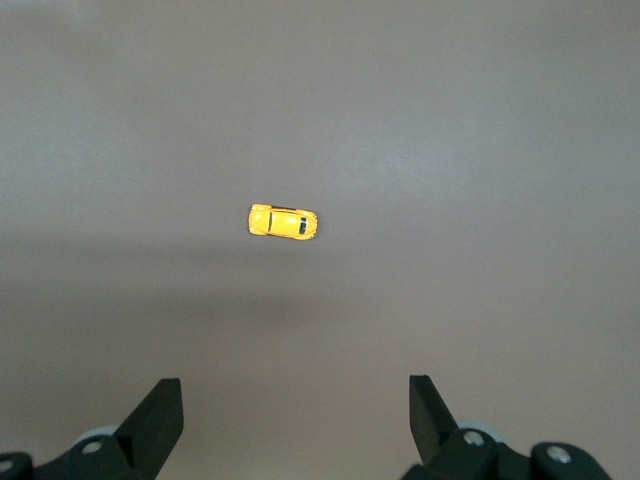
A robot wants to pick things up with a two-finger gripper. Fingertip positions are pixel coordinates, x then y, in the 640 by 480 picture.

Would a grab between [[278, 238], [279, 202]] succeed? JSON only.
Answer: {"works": true}

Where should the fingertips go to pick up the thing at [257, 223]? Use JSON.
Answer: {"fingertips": [[281, 241], [286, 201]]}

